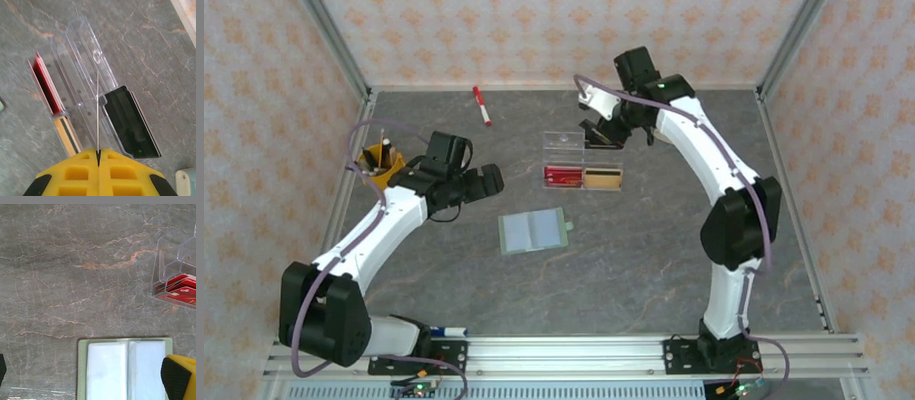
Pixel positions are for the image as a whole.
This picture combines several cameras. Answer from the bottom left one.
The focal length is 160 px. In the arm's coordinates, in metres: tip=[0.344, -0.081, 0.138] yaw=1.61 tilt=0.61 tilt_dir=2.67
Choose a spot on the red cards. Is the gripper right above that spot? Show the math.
Red cards: at (191, 289)
Spot straight below the gripper: (53, 335)
Gap right in the image ≈ 0.180 m
Gap up in the image ≈ 0.059 m
Image right, in the arm's axes = (cos(yaw), sin(yaw)) = (cos(1.61), sin(1.61)) = (-0.039, 0.999)
Image up, in the arm's axes = (-sin(yaw), cos(yaw)) = (-0.999, -0.039)
Move = gap right × image right + gap up × image up = 0.180 × (-0.039, 0.999) + 0.059 × (-0.999, -0.039) = (-0.066, 0.178) m
Goal = tip + move = (0.344, -0.081) + (-0.066, 0.178) = (0.278, 0.097) m
Length of the move = √((-0.066)² + 0.178²) = 0.190 m
Lined up (within 0.02 m)? 0.190 ≥ 0.02, so no
